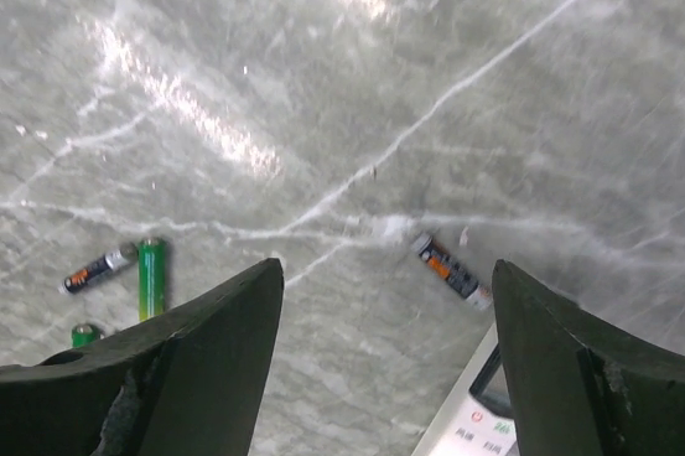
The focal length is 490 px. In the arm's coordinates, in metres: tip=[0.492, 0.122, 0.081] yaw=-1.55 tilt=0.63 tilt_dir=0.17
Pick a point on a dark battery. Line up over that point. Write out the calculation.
Dark battery: pixel (435, 255)
Going straight down, the gripper lands at: (407, 219)
Error right in the picture ≈ 0.013 m
Error up in the picture ≈ -0.015 m
Picture right, in the arm's axes = (cos(yaw), sin(yaw)) = (cos(-1.55), sin(-1.55)) = (0.021, -1.000)
Picture up, in the arm's axes = (-sin(yaw), cos(yaw)) = (1.000, 0.021)
Move = error right × picture right + error up × picture up = 0.013 × (0.021, -1.000) + (-0.015) × (1.000, 0.021) = (-0.015, -0.013) m
Goal = tip + move = (0.492, 0.122) + (-0.015, -0.013) = (0.477, 0.109) m
Length of the move = √((-0.015)² + (-0.013)²) = 0.01985 m
Lined up already (within 0.02 m)? 0.01985 < 0.02, so yes
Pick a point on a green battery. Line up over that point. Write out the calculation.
Green battery: pixel (151, 247)
Going straight down, the gripper lands at: (407, 219)
Error right in the picture ≈ -0.115 m
Error up in the picture ≈ -0.015 m
Picture right, in the arm's axes = (cos(yaw), sin(yaw)) = (cos(-1.55), sin(-1.55)) = (0.021, -1.000)
Picture up, in the arm's axes = (-sin(yaw), cos(yaw)) = (1.000, 0.021)
Move = error right × picture right + error up × picture up = -0.115 × (0.021, -1.000) + (-0.015) × (1.000, 0.021) = (-0.017, 0.115) m
Goal = tip + move = (0.492, 0.122) + (-0.017, 0.115) = (0.475, 0.237) m
Length of the move = √((-0.017)² + 0.115²) = 0.116 m
Lined up already (within 0.02 m)? 0.116 ≥ 0.02, so no
